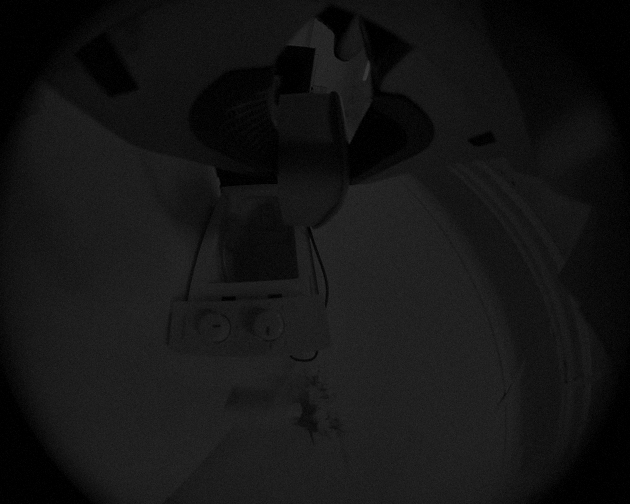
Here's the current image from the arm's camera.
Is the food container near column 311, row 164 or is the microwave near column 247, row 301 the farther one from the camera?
Of the food container near column 311, row 164 and the microwave near column 247, row 301, the more remote from the camera is the microwave.
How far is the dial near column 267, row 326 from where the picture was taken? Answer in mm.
Measured from the camera, the dial near column 267, row 326 is 210 mm away.
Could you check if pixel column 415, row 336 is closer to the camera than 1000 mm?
Yes.
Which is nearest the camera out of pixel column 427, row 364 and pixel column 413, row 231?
Between pixel column 427, row 364 and pixel column 413, row 231, the lens is nearest to pixel column 427, row 364.
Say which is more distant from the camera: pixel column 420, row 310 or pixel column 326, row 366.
Comparing pixel column 420, row 310 with pixel column 326, row 366, the object at greater depth is pixel column 420, row 310.
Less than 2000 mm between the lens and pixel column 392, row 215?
Yes.
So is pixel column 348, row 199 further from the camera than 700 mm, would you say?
Yes.
